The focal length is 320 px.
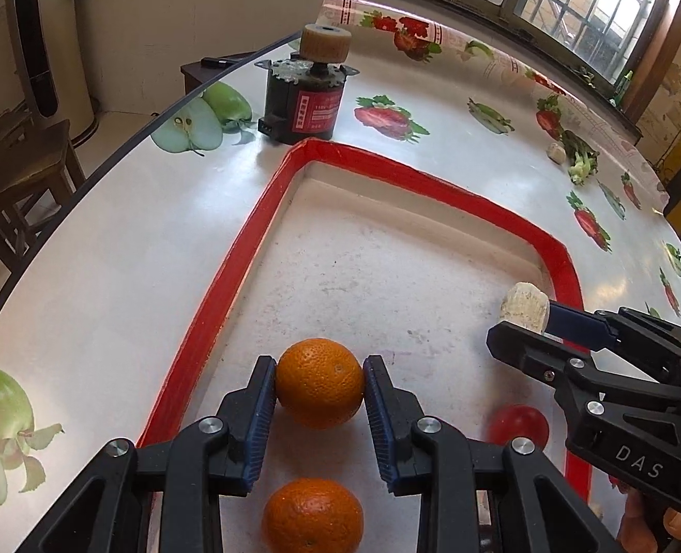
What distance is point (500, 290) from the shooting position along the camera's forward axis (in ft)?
0.625

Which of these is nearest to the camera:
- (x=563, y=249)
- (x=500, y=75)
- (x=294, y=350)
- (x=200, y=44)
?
(x=294, y=350)

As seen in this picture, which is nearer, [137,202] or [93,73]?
[137,202]

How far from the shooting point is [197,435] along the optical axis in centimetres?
6.9

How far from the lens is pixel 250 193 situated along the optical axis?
0.187 meters

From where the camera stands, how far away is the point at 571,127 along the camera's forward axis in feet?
1.392

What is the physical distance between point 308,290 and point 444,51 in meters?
0.462

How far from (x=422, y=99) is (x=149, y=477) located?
0.412 m

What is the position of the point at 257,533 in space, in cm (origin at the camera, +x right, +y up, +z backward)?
(-3.1, -10.2, -9.3)

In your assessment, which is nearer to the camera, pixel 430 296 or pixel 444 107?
pixel 430 296

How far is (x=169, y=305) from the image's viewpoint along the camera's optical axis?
0.447 ft

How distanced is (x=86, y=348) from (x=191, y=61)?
1530 mm

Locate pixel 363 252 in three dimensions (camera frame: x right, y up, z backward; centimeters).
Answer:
(1.3, 1.4, -17.9)

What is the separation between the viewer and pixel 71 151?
0.634 meters

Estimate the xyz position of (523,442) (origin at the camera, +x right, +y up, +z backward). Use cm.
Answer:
(5.0, -4.3, -6.6)

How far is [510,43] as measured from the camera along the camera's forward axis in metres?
0.810

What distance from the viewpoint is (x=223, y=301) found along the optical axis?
12.5 centimetres

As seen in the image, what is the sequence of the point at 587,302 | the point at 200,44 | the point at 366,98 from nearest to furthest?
1. the point at 587,302
2. the point at 366,98
3. the point at 200,44

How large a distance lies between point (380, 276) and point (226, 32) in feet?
4.591

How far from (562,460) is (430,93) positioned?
41.3 centimetres

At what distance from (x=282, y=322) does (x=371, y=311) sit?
0.148ft

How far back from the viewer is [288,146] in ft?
0.727

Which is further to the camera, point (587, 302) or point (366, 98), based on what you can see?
point (366, 98)
